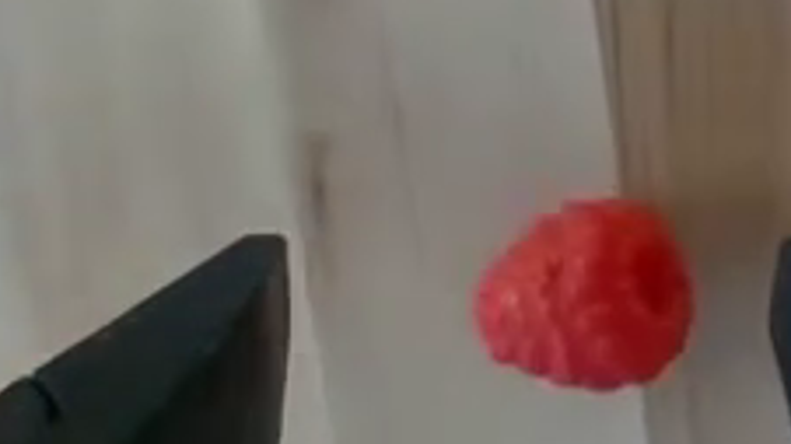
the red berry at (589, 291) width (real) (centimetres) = 2.6
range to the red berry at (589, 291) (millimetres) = 131
